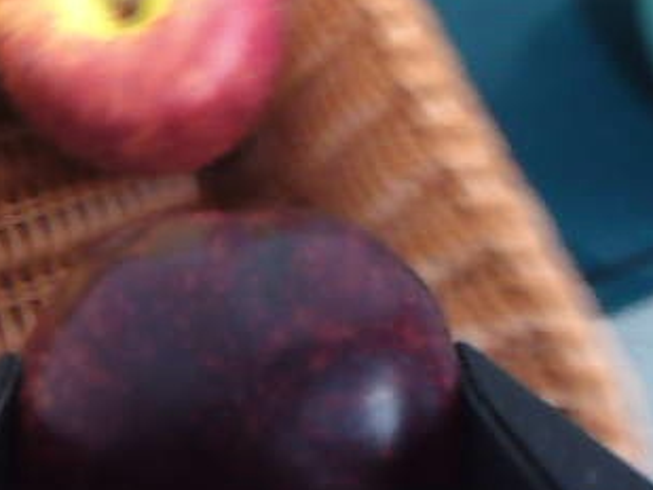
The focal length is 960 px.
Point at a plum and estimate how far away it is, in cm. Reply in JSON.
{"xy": [239, 404], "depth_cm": 9.6}
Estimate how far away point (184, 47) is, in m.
0.209
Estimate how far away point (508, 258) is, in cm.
20.7
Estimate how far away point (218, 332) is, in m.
0.101
